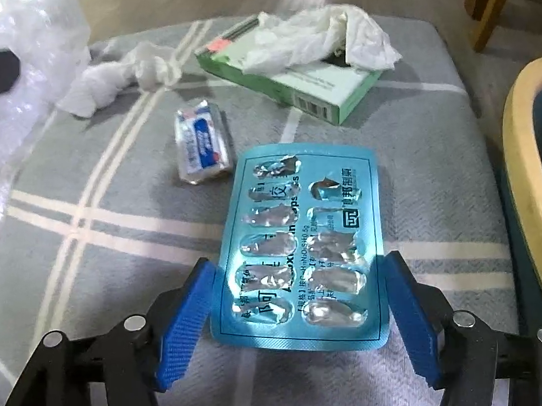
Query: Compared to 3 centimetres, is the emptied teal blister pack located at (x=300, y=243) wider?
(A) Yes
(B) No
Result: A
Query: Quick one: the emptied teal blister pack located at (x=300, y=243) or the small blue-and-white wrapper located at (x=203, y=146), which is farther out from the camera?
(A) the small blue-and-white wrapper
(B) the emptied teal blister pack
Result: A
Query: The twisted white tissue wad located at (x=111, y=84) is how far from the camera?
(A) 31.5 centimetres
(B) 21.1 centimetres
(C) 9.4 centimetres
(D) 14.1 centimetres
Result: B
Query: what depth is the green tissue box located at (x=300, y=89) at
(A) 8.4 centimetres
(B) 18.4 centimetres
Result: B
